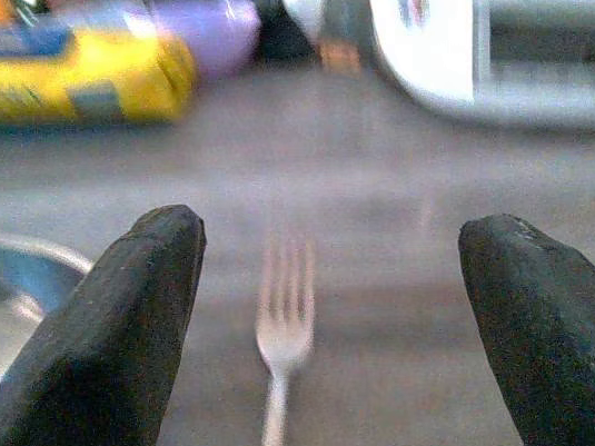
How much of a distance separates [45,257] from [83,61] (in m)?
0.212

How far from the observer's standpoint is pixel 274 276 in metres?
0.219

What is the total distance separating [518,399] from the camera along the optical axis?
7.7 cm

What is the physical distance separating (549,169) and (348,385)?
10.04 inches

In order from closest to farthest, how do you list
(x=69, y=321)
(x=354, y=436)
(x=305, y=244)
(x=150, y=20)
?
(x=69, y=321) < (x=354, y=436) < (x=305, y=244) < (x=150, y=20)

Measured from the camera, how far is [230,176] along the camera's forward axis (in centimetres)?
30.5

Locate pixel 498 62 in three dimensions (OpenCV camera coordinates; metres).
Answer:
(0.162, -0.130, 0.364)

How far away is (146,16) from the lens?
487mm

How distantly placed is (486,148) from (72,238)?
30.4 cm

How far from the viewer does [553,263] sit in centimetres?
7.5

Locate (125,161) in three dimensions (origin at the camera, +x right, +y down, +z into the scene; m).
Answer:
(-0.121, -0.043, 0.314)

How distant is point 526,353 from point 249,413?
0.111m

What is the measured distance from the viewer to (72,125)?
360 millimetres

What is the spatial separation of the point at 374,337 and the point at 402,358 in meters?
0.014

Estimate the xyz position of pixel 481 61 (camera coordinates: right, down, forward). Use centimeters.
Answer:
(14.8, -13.1, 36.5)

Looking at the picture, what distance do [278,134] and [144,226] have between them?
290 millimetres

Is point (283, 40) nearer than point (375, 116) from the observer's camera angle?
No

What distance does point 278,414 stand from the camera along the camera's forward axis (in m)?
0.159

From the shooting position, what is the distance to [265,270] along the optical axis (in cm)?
22.3

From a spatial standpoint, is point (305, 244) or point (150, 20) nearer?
point (305, 244)

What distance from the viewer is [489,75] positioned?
36.3cm

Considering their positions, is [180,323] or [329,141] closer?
[180,323]

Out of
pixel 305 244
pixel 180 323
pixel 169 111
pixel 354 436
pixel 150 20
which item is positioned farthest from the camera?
pixel 150 20
